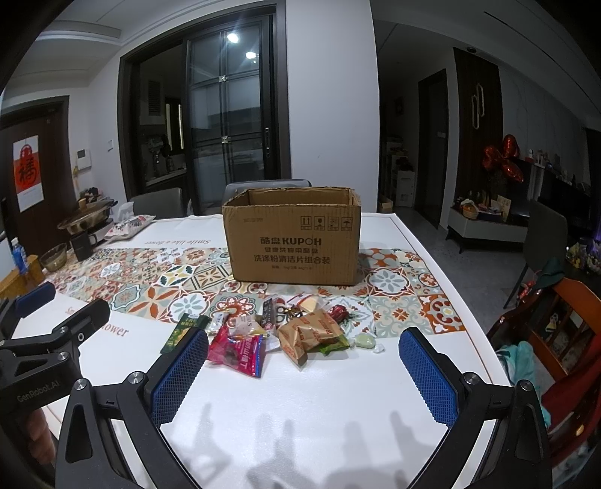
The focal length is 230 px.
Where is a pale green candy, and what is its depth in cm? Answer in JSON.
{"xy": [364, 340], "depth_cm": 29.0}
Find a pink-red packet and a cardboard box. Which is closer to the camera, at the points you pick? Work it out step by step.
Pink-red packet: at (243, 355), depth ≈ 25.9 cm
Cardboard box: at (284, 235), depth ≈ 37.8 cm
Comparison: 25.9 < 37.8
Closer to the camera: pink-red packet
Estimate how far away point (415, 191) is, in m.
3.296
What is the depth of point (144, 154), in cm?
225.6
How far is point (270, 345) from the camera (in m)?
0.291
